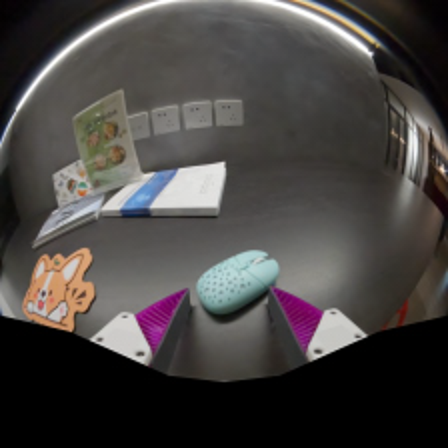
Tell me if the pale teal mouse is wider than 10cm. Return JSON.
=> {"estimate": false}
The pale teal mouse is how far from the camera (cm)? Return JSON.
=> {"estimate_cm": 17.4}
